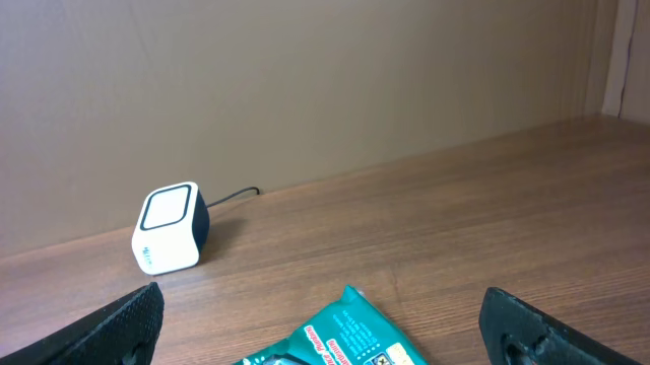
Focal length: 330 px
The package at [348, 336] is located 19.7 cm from the end effector's fingertips.
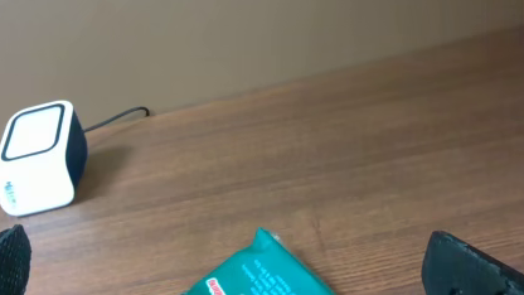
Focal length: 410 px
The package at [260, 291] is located 19.8 cm from the end effector's fingertips.
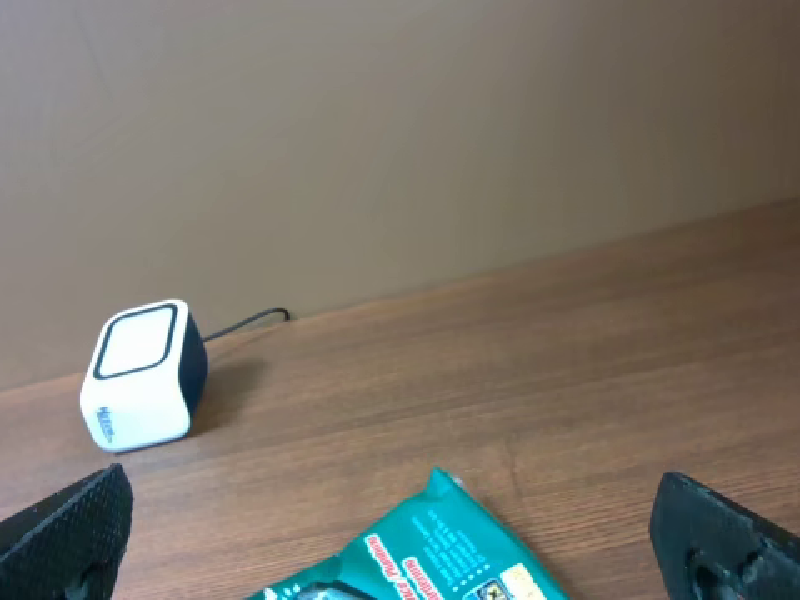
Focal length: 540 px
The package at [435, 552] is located 19.8 cm from the end effector's fingertips.
